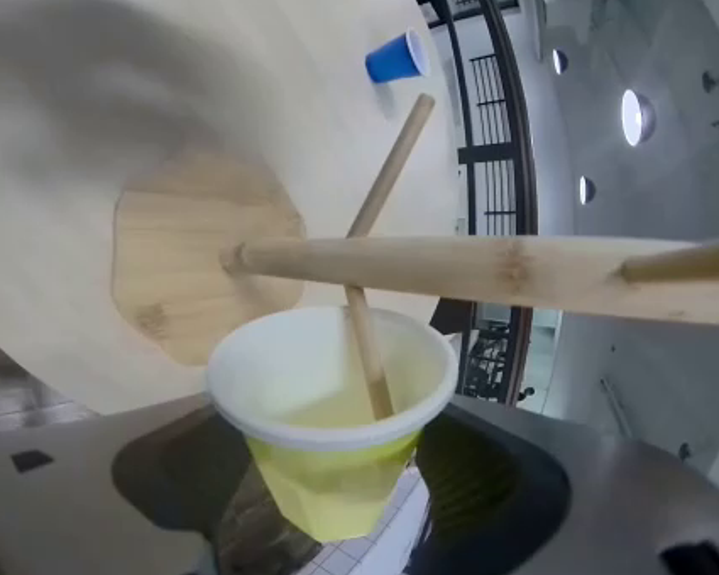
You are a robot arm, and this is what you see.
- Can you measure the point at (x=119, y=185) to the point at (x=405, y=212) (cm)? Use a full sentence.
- In the real scene, the point at (x=119, y=185) and the point at (x=405, y=212) are separated by 39.4cm, point to point.
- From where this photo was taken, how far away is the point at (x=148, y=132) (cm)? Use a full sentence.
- Looking through the camera, the point at (x=148, y=132) is about 11.4cm away.
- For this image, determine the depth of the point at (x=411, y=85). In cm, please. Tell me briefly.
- The point at (x=411, y=85) sits 42.8cm from the camera.
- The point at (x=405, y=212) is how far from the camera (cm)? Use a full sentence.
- In this image, the depth of the point at (x=405, y=212) is roughly 42.5cm.
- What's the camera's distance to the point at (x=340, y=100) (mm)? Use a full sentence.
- In camera coordinates, the point at (x=340, y=100) has a depth of 259mm.
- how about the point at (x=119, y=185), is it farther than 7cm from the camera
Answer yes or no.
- Yes
